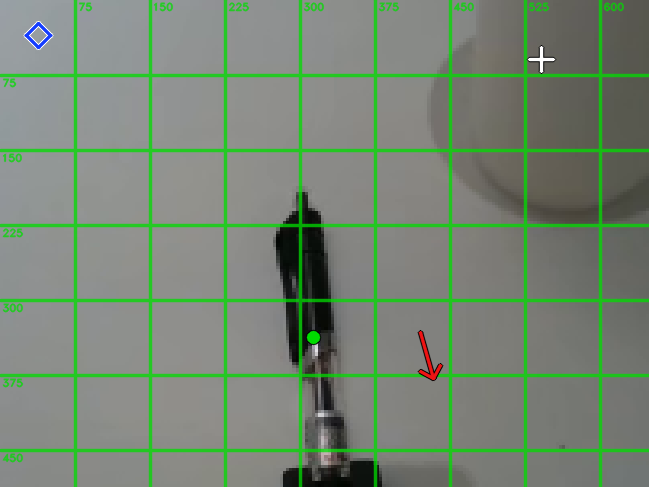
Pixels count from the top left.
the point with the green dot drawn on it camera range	18.3 centimetres.
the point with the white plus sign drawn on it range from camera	15.5 centimetres.
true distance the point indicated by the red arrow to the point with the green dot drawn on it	3.8 centimetres.
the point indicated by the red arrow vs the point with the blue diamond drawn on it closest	The point indicated by the red arrow.
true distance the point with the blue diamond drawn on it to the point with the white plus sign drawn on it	20.1 centimetres.
